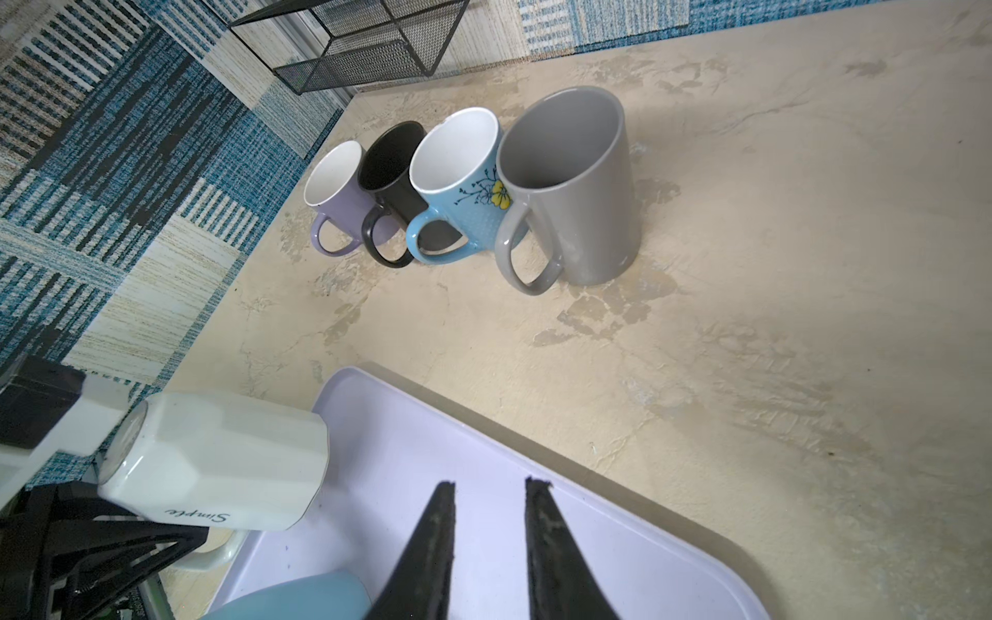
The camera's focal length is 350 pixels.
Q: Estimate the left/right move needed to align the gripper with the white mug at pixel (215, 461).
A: Left: 6.8 in.
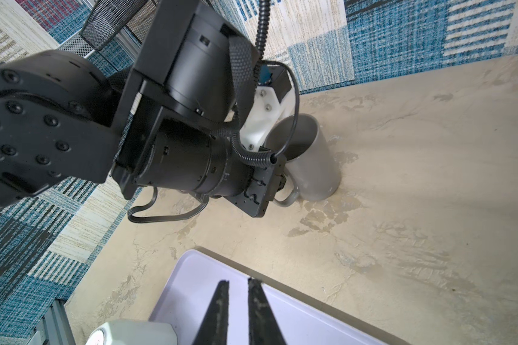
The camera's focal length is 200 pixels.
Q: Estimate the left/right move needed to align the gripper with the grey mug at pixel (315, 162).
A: Right: 4.1 in.
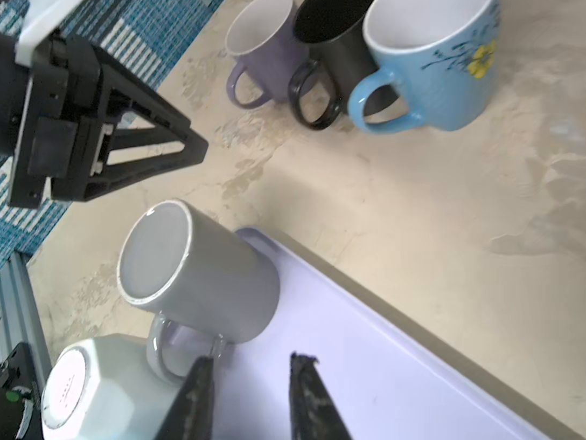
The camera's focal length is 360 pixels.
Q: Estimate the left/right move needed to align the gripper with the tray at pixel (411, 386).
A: Right: 4.1 in.
